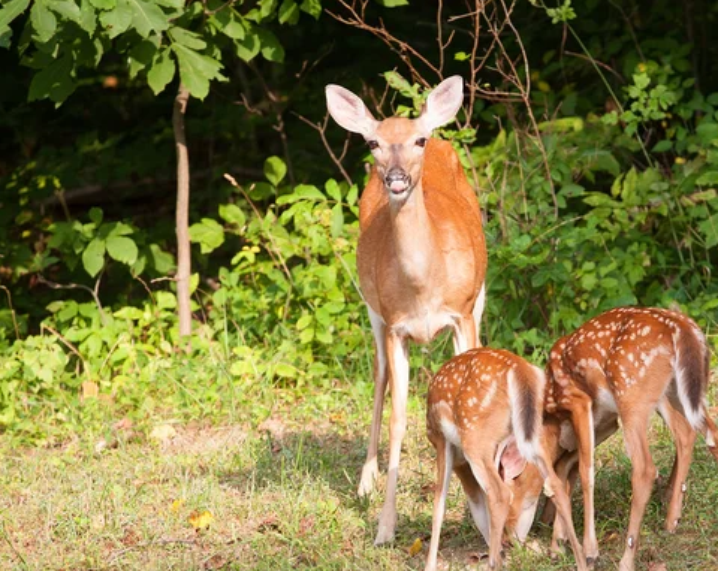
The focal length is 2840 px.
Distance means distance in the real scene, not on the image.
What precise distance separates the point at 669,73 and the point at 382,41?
2.44 metres

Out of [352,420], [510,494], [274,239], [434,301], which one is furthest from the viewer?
[274,239]

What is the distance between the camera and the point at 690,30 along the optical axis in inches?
783

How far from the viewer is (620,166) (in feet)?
59.4

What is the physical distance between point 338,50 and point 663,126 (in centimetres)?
437

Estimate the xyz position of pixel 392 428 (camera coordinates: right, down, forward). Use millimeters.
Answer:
(145, 614, 12224)

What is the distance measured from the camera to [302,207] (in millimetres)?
17111

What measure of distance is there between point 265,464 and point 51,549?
1.82m

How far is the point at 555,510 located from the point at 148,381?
5.34 meters

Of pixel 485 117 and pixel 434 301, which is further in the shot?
pixel 485 117

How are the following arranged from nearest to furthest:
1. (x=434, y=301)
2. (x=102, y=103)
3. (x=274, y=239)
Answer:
(x=434, y=301) < (x=274, y=239) < (x=102, y=103)

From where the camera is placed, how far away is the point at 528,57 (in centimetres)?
2037

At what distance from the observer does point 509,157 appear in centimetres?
1765

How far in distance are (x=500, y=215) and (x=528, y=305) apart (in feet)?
1.76

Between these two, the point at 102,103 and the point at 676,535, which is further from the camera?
the point at 102,103

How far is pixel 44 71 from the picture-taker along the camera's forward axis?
1443 centimetres

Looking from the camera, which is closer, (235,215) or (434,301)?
(434,301)

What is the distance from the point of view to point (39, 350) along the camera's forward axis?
53.9ft

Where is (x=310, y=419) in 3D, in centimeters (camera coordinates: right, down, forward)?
(-25, 70, 1478)

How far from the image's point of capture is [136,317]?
17372 millimetres

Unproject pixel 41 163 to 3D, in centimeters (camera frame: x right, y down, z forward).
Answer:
(-239, -92, 2141)

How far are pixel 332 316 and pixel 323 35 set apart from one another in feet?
20.2

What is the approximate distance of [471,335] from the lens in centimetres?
1251
